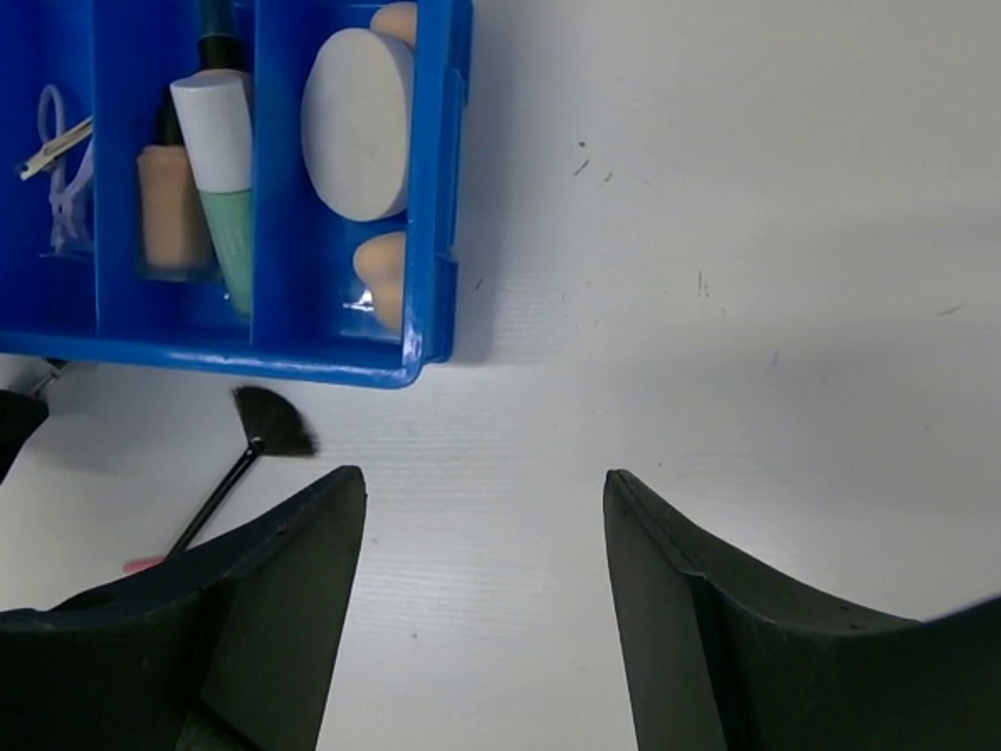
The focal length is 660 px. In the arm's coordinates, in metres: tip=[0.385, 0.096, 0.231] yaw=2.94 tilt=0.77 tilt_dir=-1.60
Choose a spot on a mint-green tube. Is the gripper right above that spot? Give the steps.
Mint-green tube: at (229, 210)
Where the gripper would land: (562, 390)
Gap right in the image ≈ -0.154 m
Gap up in the image ≈ 0.089 m
Image right, in the arm's axes = (cos(yaw), sin(yaw)) = (cos(2.94), sin(2.94)) = (-0.980, 0.200)
Image up, in the arm's axes = (-sin(yaw), cos(yaw)) = (-0.200, -0.980)
Move = gap right × image right + gap up × image up = -0.154 × (-0.980, 0.200) + 0.089 × (-0.200, -0.980) = (0.133, -0.118) m
Target = tip + move = (0.385, 0.096) + (0.133, -0.118) = (0.518, -0.022) m
Distance to move = √(0.133² + (-0.118)²) = 0.178 m
Lined up (within 0.02 m)? 0.178 ≥ 0.02, so no
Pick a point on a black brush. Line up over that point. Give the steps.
Black brush: at (277, 432)
Where the gripper would land: (562, 390)
Gap right in the image ≈ -0.165 m
Gap up in the image ≈ -0.028 m
Image right, in the arm's axes = (cos(yaw), sin(yaw)) = (cos(2.94), sin(2.94)) = (-0.980, 0.200)
Image up, in the arm's axes = (-sin(yaw), cos(yaw)) = (-0.200, -0.980)
Move = gap right × image right + gap up × image up = -0.165 × (-0.980, 0.200) + (-0.028) × (-0.200, -0.980) = (0.167, -0.006) m
Target = tip + move = (0.385, 0.096) + (0.167, -0.006) = (0.552, 0.090) m
Distance to move = √(0.167² + (-0.006)²) = 0.167 m
Lined up already (within 0.02 m)? 0.167 ≥ 0.02, so no
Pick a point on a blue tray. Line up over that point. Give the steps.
Blue tray: at (110, 51)
Where the gripper would land: (562, 390)
Gap right in the image ≈ -0.212 m
Gap up in the image ≈ 0.165 m
Image right, in the arm's axes = (cos(yaw), sin(yaw)) = (cos(2.94), sin(2.94)) = (-0.980, 0.200)
Image up, in the arm's axes = (-sin(yaw), cos(yaw)) = (-0.200, -0.980)
Move = gap right × image right + gap up × image up = -0.212 × (-0.980, 0.200) + 0.165 × (-0.200, -0.980) = (0.175, -0.204) m
Target = tip + move = (0.385, 0.096) + (0.175, -0.204) = (0.560, -0.108) m
Distance to move = √(0.175² + (-0.204)²) = 0.269 m
Lined up already (within 0.02 m)? 0.269 ≥ 0.02, so no
